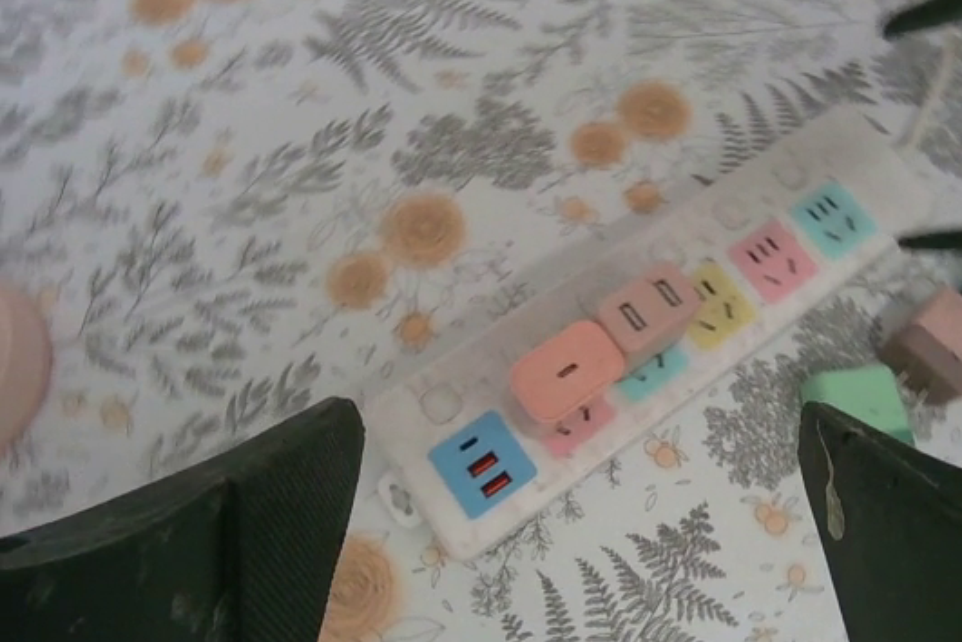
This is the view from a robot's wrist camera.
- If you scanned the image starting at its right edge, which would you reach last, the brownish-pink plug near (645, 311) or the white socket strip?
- the white socket strip
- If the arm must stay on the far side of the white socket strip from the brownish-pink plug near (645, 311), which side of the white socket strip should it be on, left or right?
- left
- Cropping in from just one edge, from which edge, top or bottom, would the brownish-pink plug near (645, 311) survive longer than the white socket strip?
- bottom
